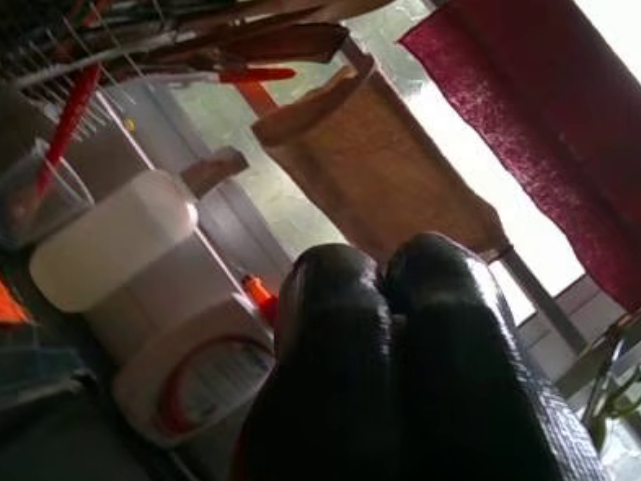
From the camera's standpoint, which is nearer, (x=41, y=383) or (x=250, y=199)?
(x=41, y=383)

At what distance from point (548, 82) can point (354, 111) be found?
0.653 ft

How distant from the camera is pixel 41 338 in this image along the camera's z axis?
0.486 metres

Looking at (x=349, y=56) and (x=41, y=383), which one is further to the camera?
(x=349, y=56)

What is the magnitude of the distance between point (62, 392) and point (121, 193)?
0.552ft

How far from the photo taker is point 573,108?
64.1 cm

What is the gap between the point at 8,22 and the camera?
43.7cm

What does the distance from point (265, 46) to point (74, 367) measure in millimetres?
312

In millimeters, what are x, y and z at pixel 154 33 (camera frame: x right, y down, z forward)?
(-127, -158, 501)

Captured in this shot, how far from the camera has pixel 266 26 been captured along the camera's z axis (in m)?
0.569

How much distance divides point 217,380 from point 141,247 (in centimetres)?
13.2

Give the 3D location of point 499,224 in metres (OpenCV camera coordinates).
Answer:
(0.172, -0.015, 0.622)

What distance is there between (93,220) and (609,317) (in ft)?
1.600

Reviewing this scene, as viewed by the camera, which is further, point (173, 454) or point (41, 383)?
point (173, 454)

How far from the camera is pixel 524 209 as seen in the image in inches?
25.24

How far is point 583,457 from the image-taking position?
6.1 centimetres

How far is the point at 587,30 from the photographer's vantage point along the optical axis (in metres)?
0.652

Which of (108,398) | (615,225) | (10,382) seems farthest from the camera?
(615,225)

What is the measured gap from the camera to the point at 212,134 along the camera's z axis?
0.644 meters

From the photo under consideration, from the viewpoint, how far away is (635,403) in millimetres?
578

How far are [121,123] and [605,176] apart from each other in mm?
471

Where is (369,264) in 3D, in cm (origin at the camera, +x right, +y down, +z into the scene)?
(0.7, 0.3, 8.8)

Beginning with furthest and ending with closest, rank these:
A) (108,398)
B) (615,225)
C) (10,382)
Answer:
(615,225)
(108,398)
(10,382)
